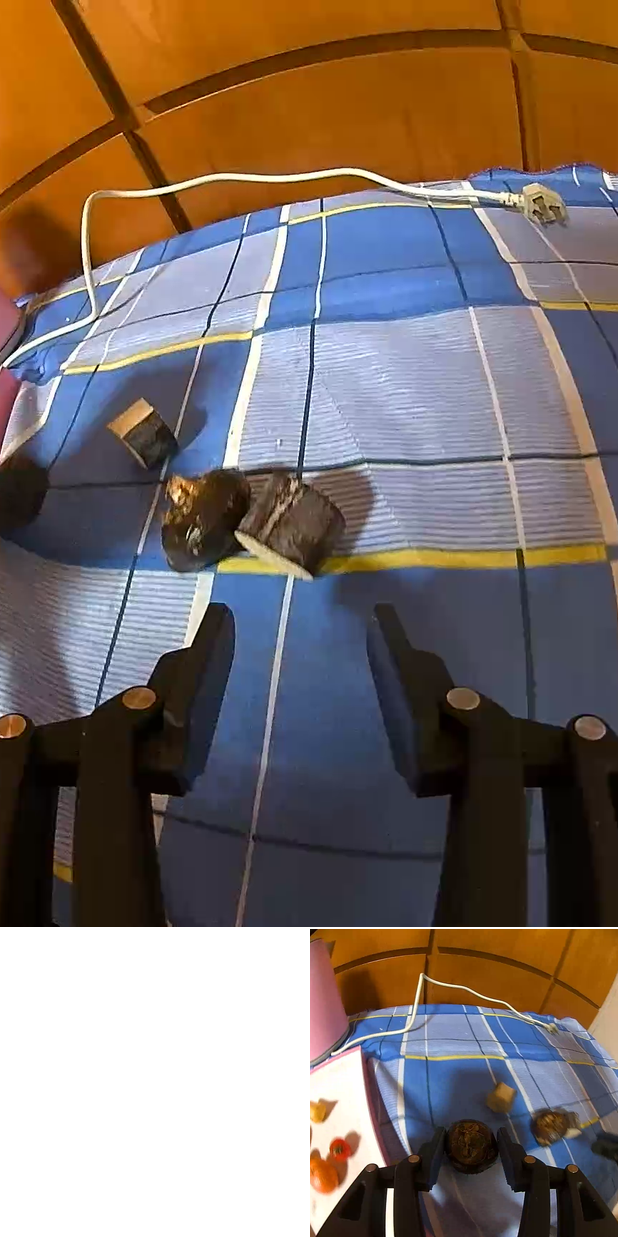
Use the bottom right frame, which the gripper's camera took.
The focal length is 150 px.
The camera depth at the dark brown round fruit at (471, 1145) is 10.1 cm.
The dark brown round fruit at (471, 1145) is approximately 3.8 cm in width.
Seen from the camera, the blue checked cloth at (448, 1080) lies at a depth of 19.7 cm.
